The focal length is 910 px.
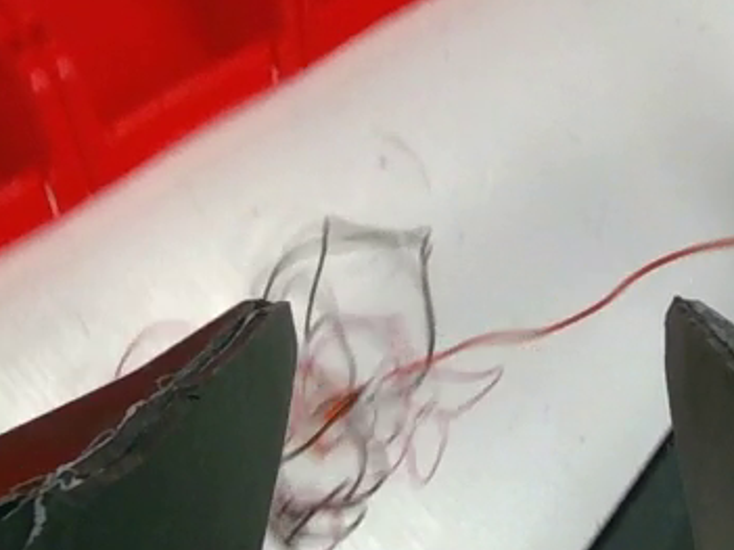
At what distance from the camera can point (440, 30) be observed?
20.86 inches

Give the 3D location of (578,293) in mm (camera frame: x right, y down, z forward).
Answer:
(126, 11, 530)

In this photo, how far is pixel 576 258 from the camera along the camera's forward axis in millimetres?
536

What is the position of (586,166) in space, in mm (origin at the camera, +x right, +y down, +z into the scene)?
(138, -68, 557)

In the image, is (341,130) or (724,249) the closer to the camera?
(341,130)

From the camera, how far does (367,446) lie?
450 mm

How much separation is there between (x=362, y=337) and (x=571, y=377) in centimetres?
13.2

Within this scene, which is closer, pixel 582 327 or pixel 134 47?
pixel 134 47

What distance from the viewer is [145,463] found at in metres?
0.09

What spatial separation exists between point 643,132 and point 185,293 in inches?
12.84

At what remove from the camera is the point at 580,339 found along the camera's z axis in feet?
1.72

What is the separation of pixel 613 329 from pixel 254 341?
0.44 meters

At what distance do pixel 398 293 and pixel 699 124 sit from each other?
0.929 feet

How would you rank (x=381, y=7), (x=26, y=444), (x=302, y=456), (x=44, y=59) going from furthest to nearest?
(x=381, y=7)
(x=302, y=456)
(x=44, y=59)
(x=26, y=444)

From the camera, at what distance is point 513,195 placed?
1.721 ft

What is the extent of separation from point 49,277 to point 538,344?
0.26 m

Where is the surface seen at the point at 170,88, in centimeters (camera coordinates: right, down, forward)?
(-8.3, -8.0, 39.9)

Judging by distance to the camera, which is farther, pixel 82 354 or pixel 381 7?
pixel 381 7

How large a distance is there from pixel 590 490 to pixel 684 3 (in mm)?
366

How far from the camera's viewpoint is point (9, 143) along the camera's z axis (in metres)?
0.38

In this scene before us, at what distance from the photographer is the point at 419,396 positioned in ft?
1.54

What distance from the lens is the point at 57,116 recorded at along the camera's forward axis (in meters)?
0.35

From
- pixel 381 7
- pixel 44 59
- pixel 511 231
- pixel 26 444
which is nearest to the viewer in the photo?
pixel 26 444
